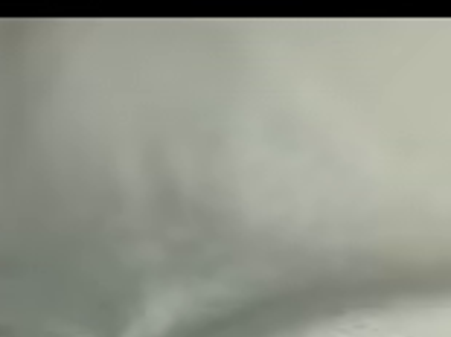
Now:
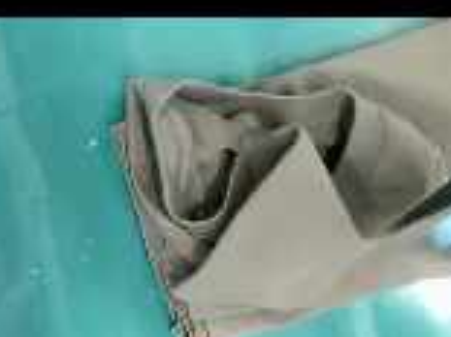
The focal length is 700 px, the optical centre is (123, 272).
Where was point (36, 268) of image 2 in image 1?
out of view
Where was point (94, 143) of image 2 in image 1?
out of view
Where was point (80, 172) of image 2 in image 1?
out of view
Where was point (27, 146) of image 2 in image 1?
out of view
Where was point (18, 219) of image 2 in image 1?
out of view
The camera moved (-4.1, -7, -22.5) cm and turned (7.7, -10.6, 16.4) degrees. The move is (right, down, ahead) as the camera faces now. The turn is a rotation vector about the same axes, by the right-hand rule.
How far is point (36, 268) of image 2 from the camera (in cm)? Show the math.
In image 1: out of view, so can't triangulate
Estimated depth: about 43.6 cm
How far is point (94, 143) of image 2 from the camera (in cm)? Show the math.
In image 1: out of view, so can't triangulate
Estimated depth: about 44.2 cm
